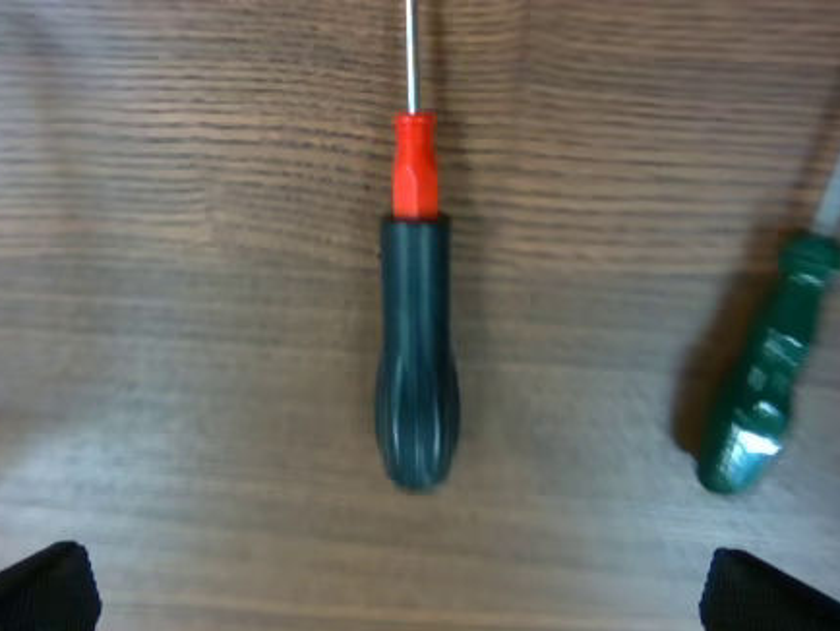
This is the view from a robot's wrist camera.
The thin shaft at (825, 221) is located 14.5 cm from the end effector's fingertips.
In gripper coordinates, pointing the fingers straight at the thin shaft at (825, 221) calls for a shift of 10.9 cm right and 3.4 cm up.
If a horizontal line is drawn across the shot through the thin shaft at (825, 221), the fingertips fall below it.
